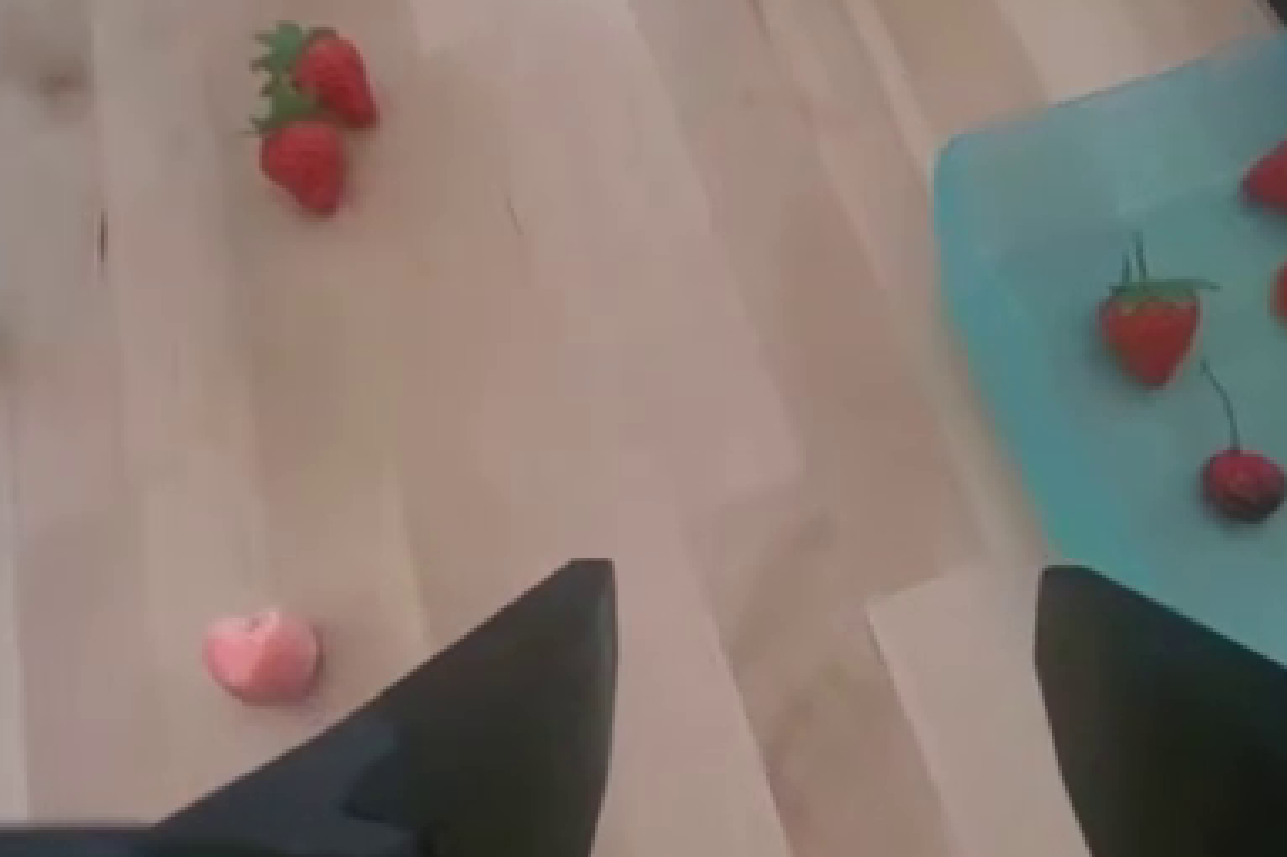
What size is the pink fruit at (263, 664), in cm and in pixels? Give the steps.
Physical size ≈ 2.9 cm
Endpoints: (256, 614), (269, 704)
Size in the image = √((269 - 256)² + (704 - 614)²) = 91 px
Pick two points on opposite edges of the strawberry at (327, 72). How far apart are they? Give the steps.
Physical size ≈ 4.7 cm
Endpoints: (263, 46), (372, 90)
Size in the image = √((372 - 263)² + (90 - 46)²) = 118 px
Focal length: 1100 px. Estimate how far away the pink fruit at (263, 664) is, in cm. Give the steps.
Depth = focal length × physical size / size in the image = 1100 × 2.9 / 91 = 35.1 cm
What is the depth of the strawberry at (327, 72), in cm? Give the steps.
Depth = focal length × physical size / size in the image = 1100 × 4.7 / 118 = 43.8 cm
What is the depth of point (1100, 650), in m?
0.092
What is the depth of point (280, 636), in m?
0.345
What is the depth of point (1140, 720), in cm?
8.6
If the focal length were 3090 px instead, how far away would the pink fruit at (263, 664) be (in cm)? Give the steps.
Depth = focal length × physical size / size in the image = 3090 × 2.9 / 91 = 98.5 cm
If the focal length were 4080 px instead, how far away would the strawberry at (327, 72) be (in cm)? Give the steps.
Depth = focal length × physical size / size in the image = 4080 × 4.7 / 118 = 162.5 cm
